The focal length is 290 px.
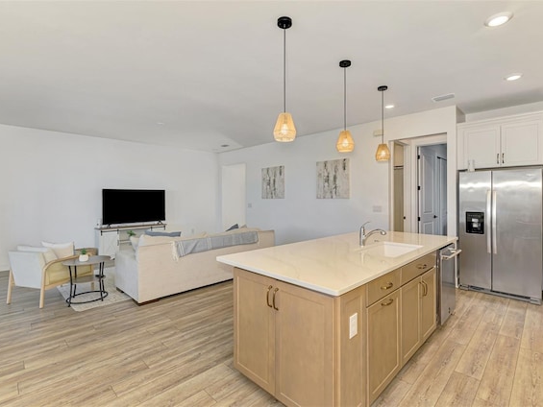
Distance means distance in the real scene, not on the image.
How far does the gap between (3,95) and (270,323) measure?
15.0ft

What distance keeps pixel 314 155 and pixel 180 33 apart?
4.02m

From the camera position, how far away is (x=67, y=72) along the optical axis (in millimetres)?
3145

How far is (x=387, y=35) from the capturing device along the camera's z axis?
7.68 ft

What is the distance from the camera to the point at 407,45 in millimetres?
2489

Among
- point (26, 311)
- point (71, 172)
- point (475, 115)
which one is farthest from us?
point (71, 172)

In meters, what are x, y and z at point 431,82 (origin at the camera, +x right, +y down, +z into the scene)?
(1.89, -1.43, 3.27)

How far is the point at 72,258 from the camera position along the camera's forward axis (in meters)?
3.81

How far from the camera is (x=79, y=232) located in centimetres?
627

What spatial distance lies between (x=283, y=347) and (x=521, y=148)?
13.0 feet

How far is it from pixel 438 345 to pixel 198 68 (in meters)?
3.59

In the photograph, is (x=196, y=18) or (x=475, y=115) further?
(x=475, y=115)

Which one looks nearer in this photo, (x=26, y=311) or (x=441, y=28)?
(x=441, y=28)

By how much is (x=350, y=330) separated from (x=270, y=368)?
2.19 feet

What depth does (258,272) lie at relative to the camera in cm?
188

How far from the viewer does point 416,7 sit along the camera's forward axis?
6.51 feet

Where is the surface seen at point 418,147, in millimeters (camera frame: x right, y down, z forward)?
(2622, -998, 4955)

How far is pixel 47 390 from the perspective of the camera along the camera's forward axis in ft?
7.06

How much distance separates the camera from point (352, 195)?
17.6 feet

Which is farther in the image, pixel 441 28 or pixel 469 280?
pixel 469 280

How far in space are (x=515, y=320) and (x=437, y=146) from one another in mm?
3750

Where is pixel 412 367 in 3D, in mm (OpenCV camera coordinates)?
(1137, 1315, 2238)

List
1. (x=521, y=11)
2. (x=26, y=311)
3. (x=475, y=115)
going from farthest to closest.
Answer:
(x=475, y=115), (x=26, y=311), (x=521, y=11)
